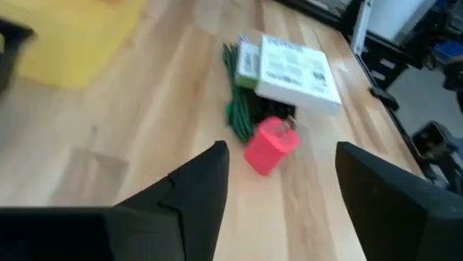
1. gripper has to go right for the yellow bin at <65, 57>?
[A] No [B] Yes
A
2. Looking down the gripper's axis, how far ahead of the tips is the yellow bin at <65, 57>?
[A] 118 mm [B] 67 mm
A
